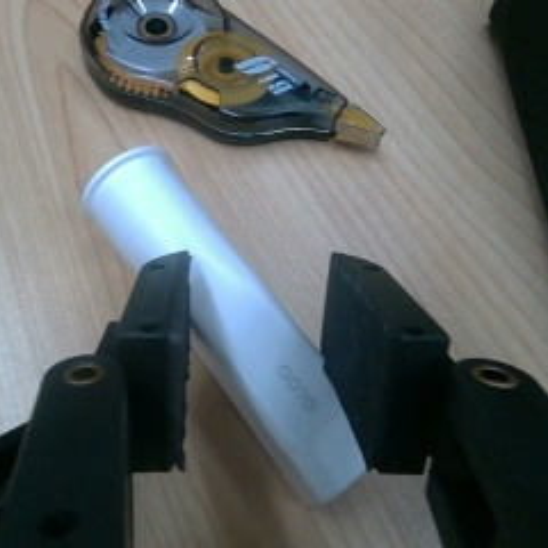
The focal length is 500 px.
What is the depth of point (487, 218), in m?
0.148
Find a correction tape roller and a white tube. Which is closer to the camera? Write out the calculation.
Correction tape roller: pixel (181, 62), depth ≈ 15.3 cm
White tube: pixel (144, 208), depth ≈ 10.0 cm
Compare the depths: 10.0 < 15.3
Answer: white tube
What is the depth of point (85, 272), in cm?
13.4
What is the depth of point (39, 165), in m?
0.150
